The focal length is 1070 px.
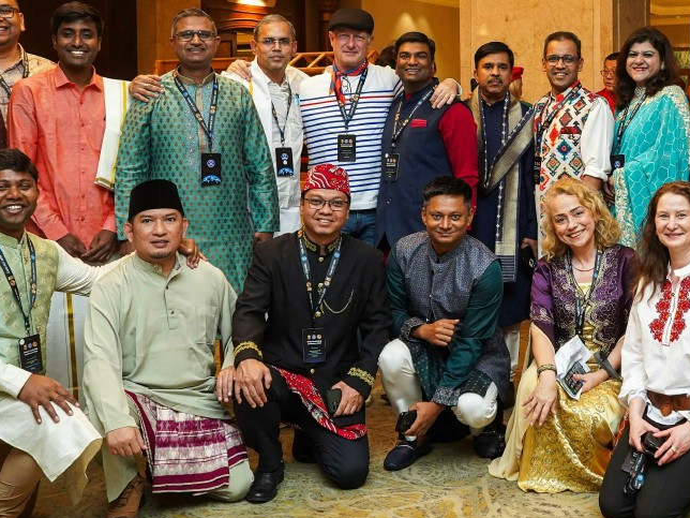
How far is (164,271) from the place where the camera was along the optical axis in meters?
3.83

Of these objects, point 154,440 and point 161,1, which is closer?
point 154,440

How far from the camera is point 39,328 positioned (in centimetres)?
364

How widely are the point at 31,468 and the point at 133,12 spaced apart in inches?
468

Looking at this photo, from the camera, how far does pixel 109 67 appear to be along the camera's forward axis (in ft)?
47.5

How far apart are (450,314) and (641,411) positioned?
92cm

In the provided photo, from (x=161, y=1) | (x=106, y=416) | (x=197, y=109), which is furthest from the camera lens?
(x=161, y=1)

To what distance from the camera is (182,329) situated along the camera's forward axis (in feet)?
12.7

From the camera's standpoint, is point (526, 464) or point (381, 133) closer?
point (526, 464)

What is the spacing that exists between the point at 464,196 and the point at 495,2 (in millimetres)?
3399

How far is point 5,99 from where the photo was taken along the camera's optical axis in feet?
14.4

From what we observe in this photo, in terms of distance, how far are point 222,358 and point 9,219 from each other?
93 cm

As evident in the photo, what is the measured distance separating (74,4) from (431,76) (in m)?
1.52

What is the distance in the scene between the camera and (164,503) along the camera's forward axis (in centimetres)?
389

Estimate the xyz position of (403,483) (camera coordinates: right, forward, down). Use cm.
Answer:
(22, 395, 81)

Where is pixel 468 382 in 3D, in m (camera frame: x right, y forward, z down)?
(0.47, 4.10, 0.47)

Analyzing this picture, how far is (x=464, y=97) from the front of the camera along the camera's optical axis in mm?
4920

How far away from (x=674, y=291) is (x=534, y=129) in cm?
136

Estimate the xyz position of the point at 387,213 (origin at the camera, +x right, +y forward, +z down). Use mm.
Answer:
(186, 4654, -196)

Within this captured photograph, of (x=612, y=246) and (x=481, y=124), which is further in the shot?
(x=481, y=124)

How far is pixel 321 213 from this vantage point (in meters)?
4.01

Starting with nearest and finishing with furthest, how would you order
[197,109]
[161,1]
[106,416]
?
[106,416], [197,109], [161,1]

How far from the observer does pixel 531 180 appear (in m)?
4.75
